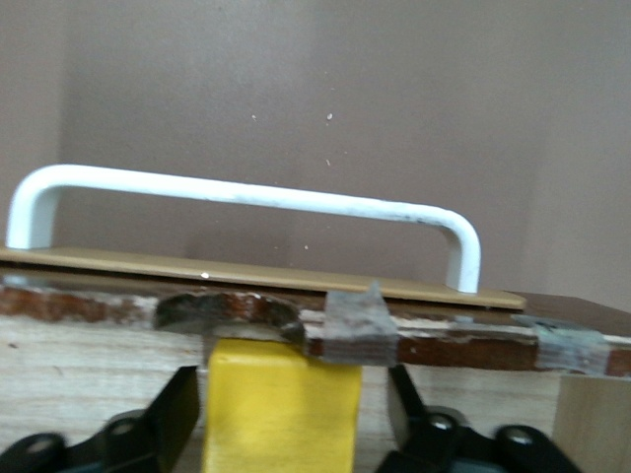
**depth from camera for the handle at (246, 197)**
about 5.2 inches

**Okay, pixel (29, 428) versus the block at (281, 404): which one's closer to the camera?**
the block at (281, 404)

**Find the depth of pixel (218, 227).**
about 11.0 inches

